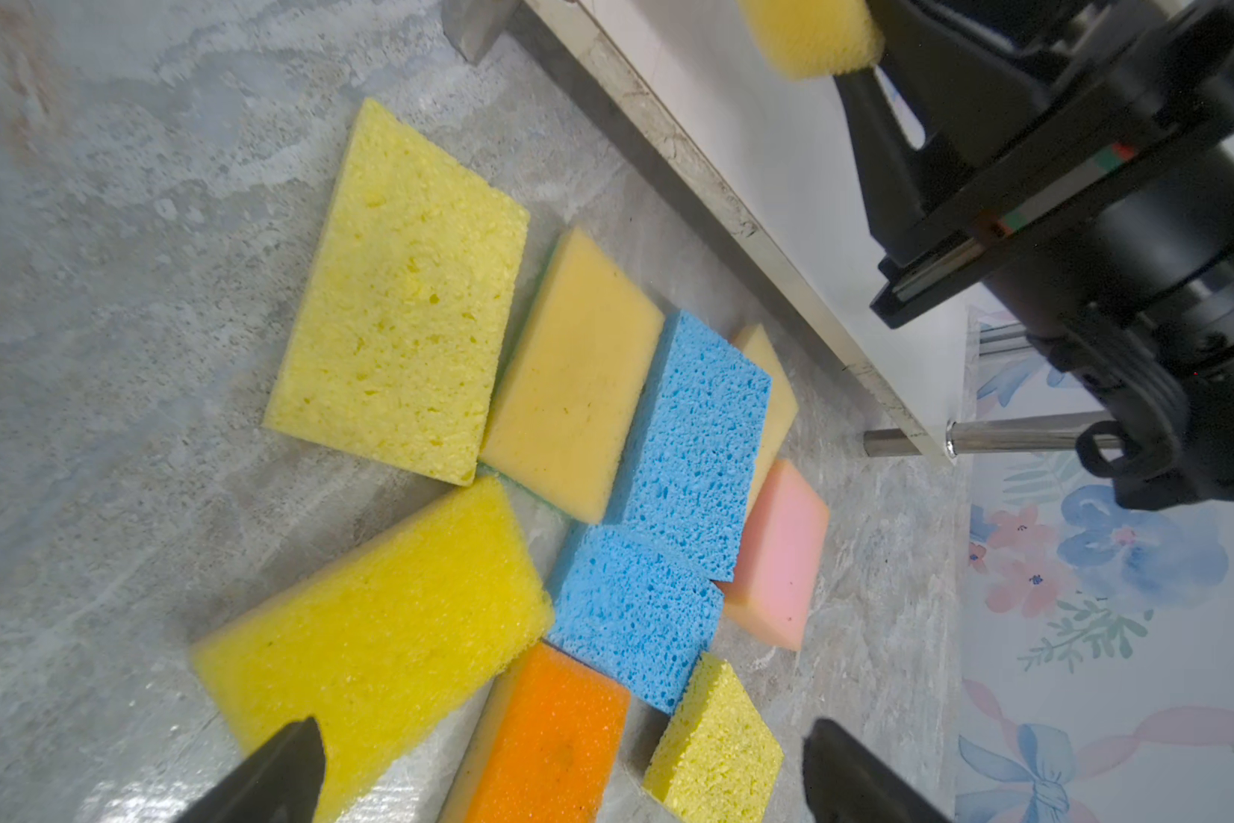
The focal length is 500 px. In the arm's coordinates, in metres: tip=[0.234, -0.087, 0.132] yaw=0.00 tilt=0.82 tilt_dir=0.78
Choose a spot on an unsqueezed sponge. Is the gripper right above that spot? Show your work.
Unsqueezed sponge: pixel (640, 611)
Where the gripper would land: (375, 635)
Error right in the picture ≈ 0.140 m
Error up in the picture ≈ -0.011 m (measured in the arm's xy plane; from this camera angle, the point appears above the landing spot)
Picture right, in the arm's axes = (cos(yaw), sin(yaw)) = (cos(0.00), sin(0.00)) = (1.000, 0.000)
Picture up, in the arm's axes = (-sin(yaw), cos(yaw)) = (0.000, 1.000)
Move = error right × picture right + error up × picture up = 0.140 × (1.000, 0.000) + (-0.011) × (0.000, 1.000) = (0.140, -0.011) m
Goal = tip + move = (0.234, -0.087) + (0.140, -0.011) = (0.374, -0.098) m
Distance to move = √(0.140² + (-0.011)²) = 0.140 m
Lined up (within 0.02 m)? 0.140 ≥ 0.02, so no
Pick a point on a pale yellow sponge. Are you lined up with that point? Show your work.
Pale yellow sponge: pixel (396, 343)
Where the gripper would land: (375, 635)
Error right in the picture ≈ 0.006 m
Error up in the picture ≈ 0.099 m
Picture right, in the arm's axes = (cos(yaw), sin(yaw)) = (cos(0.00), sin(0.00)) = (1.000, 0.000)
Picture up, in the arm's axes = (-sin(yaw), cos(yaw)) = (0.000, 1.000)
Move = error right × picture right + error up × picture up = 0.006 × (1.000, 0.000) + 0.099 × (0.000, 1.000) = (0.006, 0.099) m
Goal = tip + move = (0.234, -0.087) + (0.006, 0.099) = (0.240, 0.012) m
Distance to move = √(0.006² + 0.099²) = 0.099 m
Lined up (within 0.02 m)? 0.099 ≥ 0.02, so no
